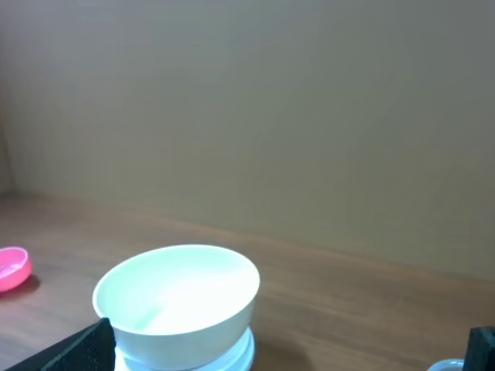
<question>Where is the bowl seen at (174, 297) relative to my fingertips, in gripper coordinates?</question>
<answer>153 millimeters to the left, then 223 millimeters down, then 300 millimeters forward</answer>
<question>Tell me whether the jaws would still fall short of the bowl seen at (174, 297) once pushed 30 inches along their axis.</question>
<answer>nope</answer>
